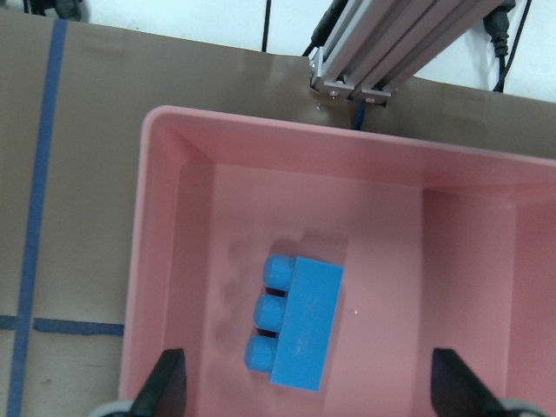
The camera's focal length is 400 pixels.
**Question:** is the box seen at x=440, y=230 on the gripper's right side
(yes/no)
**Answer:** Yes

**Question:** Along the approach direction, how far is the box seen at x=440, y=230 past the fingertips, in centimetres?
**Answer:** 20.0cm

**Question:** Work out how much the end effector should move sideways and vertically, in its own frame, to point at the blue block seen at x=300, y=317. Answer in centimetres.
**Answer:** Right by 0.1cm, then down by 3.7cm

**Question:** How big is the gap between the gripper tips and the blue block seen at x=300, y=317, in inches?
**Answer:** 5.5in

